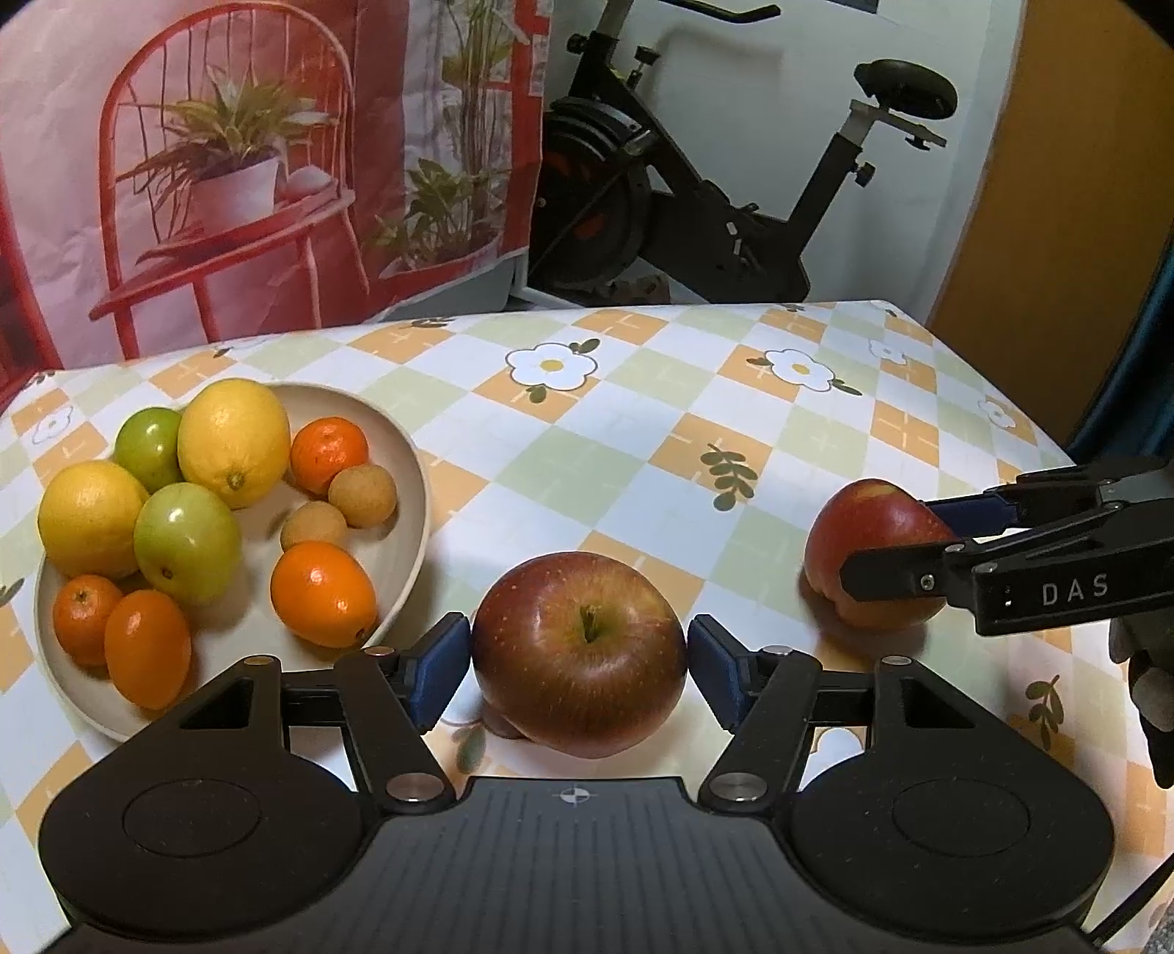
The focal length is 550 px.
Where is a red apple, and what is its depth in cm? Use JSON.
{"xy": [577, 643], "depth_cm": 13.6}
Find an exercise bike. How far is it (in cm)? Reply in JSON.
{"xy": [601, 216], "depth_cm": 119.0}
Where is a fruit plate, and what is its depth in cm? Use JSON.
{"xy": [238, 627], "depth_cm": 18.6}
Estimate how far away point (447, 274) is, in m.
1.051
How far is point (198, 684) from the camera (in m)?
0.166
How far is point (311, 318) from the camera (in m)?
0.805
